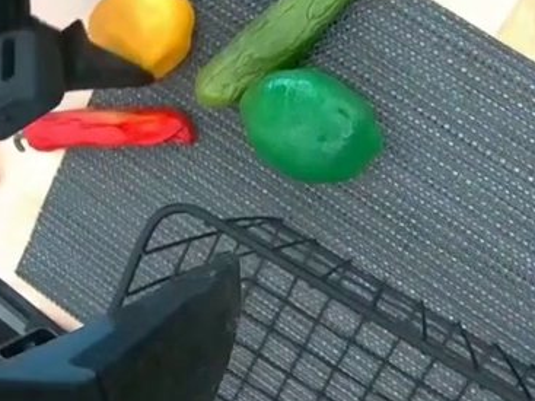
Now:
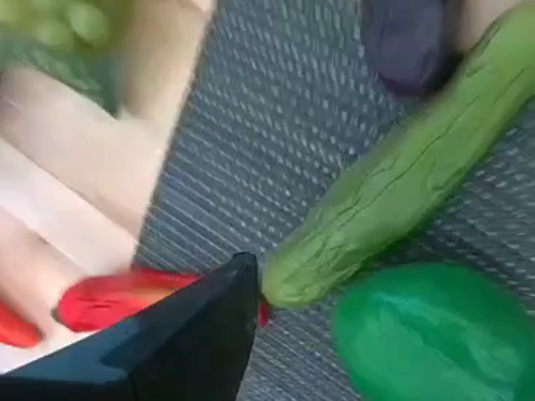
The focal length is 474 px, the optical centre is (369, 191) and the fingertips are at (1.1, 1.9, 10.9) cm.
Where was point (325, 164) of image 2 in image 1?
[246, 21]
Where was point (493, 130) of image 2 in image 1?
out of view
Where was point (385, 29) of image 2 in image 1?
out of view
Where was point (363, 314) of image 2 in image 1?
[263, 91]
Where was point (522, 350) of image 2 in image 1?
[362, 112]
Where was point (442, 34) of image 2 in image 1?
out of view
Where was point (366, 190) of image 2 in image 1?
[271, 16]
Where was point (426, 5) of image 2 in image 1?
out of view
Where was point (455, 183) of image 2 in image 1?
[327, 16]
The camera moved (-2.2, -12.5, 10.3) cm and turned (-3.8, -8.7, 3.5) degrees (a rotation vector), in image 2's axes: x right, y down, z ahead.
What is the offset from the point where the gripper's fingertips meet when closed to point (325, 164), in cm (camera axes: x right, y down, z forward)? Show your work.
Match in image 1: (246, 21)
Lens distortion: small
Corrected for the turn = (246, 21) rotated by (3.8, 8.7, -3.5) degrees = (307, -4)
Disparity in y = -4 - 164 = -168 px
Pixels from centre = -4 - 191 = -195 px
Depth = (focal length * move down - pixels from centre * move ahead) / disparity = (474 * (-12.5) - (-195) * 10.3) / (-168) = (-5925 - (-2008.5)) / (-168) = -3916.5 / (-168) = 23.3 cm
Right of the camera = (x - centre x) * depth / focal length = (325 - 369) * 23.3 / 474 = -2.2 cm
Down from the camera = (y - centre y) * depth / focal length = (164 - 191) * 23.3 / 474 = -1.3 cm
From the fingertips = (right, down, depth) - fingertips = (-2.2, -1.3, 23.3) - (1.1, 1.9, 10.9) = (-3.3, -3.2, 12.4) cm
Between the fingers? no
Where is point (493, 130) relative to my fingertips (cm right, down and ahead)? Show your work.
Match in image 1: out of view, so can't triangulate
Depth ≈ 17.4 cm
Right of the camera = (x - centre x) * depth / focal length = (493 - 369) * 17.4 / 474 = 4.6 cm
Down from the camera = (y - centre y) * depth / focal length = (130 - 191) * 17.4 / 474 = -2.2 cm
From the fingertips = (right, down, depth) - fingertips = (4.6, -2.2, 17.4) - (1.1, 1.9, 10.9) = (3.5, -4.1, 6.5) cm
Between the fingers? no
